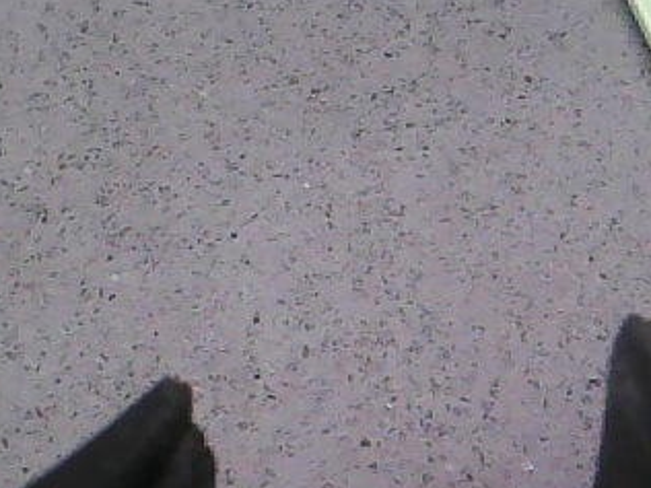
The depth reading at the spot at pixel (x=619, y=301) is 32 centimetres.
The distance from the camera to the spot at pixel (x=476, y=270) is 33 centimetres.
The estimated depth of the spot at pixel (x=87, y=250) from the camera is 35 centimetres.
